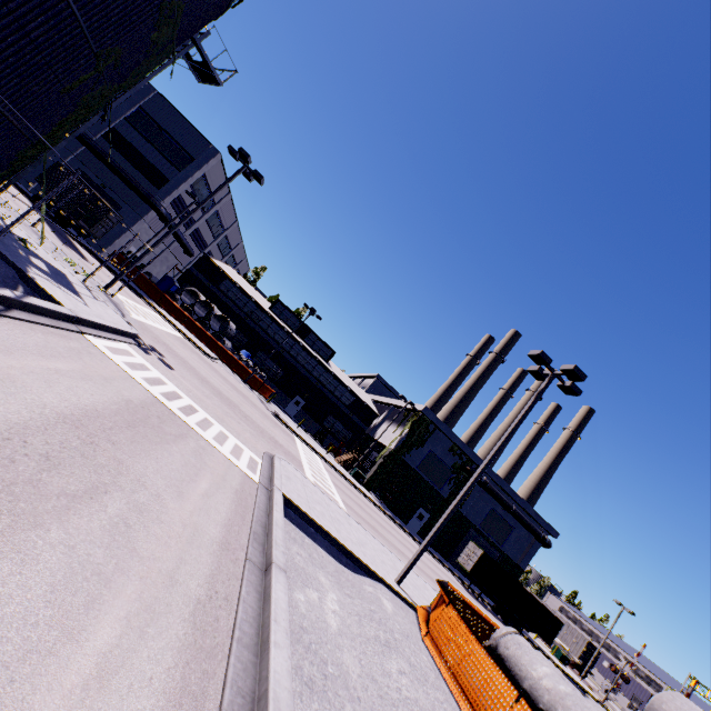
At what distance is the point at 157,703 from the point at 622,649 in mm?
97309

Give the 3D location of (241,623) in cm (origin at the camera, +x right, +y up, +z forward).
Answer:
(-149, -351, 465)

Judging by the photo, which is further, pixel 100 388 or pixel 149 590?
pixel 100 388

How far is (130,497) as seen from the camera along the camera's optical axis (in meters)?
5.27

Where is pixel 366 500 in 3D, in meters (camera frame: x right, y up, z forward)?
(0.91, -12.50, 30.66)

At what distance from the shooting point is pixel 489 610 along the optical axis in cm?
3191

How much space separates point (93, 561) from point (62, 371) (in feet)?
15.8

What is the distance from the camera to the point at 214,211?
1745 inches

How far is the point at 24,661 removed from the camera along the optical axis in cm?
260

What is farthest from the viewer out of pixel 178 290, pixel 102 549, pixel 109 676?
pixel 178 290

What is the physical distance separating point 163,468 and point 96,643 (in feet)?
13.3

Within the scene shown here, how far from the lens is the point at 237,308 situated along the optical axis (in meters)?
44.1

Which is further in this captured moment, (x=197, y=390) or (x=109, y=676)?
(x=197, y=390)

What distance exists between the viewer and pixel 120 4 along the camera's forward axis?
32.8 feet

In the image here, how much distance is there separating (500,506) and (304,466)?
29.6m

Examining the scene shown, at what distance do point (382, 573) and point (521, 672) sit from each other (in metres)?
4.62

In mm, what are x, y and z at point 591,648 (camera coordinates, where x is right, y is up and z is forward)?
(29115, -36103, 43844)

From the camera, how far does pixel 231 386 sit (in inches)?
1033

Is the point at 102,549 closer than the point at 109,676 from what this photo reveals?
No

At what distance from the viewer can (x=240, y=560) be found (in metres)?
6.15

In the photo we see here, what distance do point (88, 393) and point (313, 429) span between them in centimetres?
3919

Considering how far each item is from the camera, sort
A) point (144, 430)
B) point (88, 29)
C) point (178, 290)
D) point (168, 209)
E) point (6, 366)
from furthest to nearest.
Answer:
point (178, 290) → point (168, 209) → point (88, 29) → point (144, 430) → point (6, 366)

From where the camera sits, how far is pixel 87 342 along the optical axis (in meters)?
9.66
